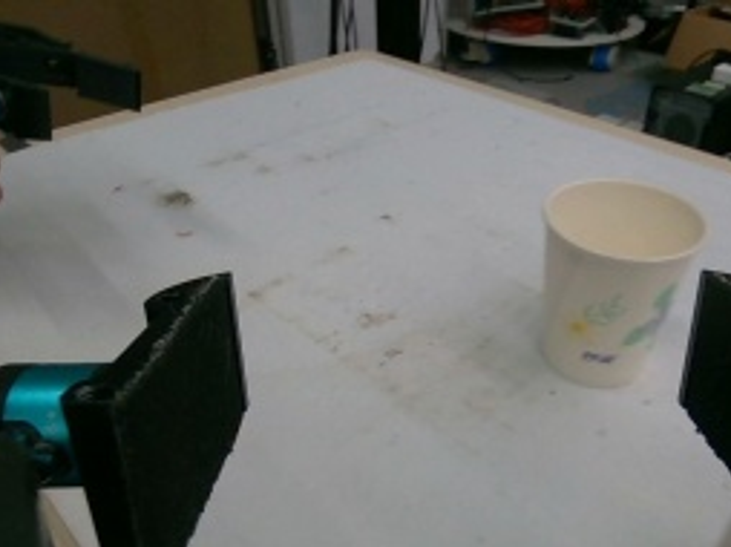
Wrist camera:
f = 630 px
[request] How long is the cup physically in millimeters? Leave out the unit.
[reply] 97
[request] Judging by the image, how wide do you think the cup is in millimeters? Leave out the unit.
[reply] 55
